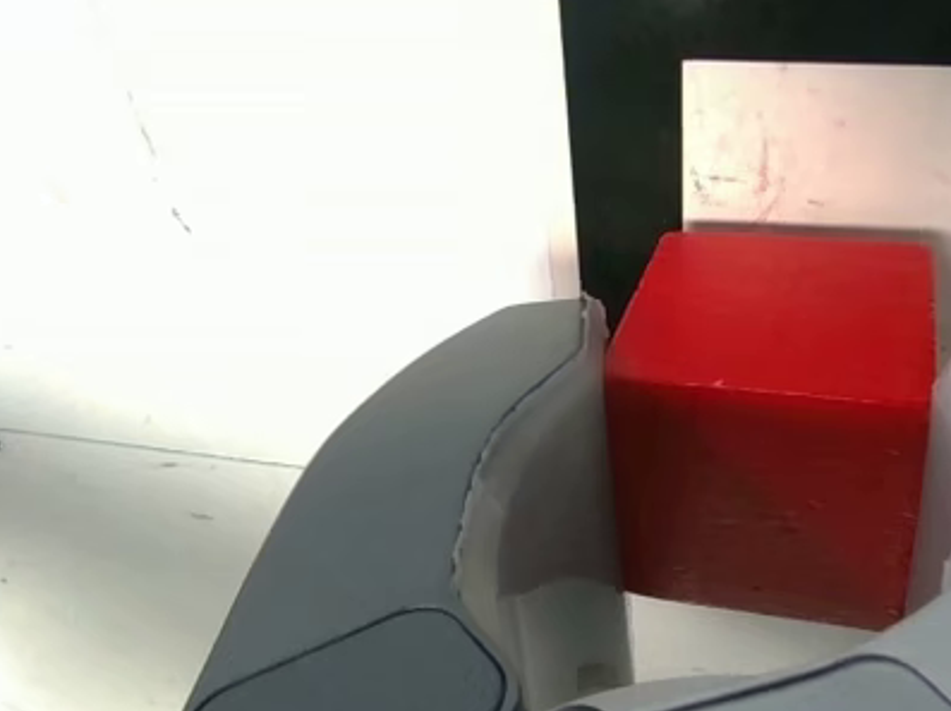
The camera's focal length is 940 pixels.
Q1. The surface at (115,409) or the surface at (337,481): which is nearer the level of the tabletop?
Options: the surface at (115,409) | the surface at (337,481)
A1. the surface at (115,409)

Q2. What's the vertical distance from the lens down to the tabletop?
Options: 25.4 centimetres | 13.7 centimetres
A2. 13.7 centimetres

